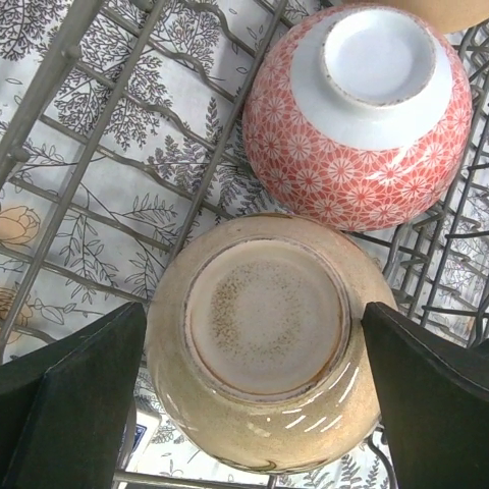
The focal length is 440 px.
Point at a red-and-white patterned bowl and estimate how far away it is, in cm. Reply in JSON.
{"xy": [357, 116], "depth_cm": 17.6}
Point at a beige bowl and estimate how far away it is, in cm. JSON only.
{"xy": [261, 369], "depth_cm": 14.3}
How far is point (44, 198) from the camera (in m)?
0.19
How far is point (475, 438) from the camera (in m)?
0.07
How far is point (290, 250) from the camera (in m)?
0.15
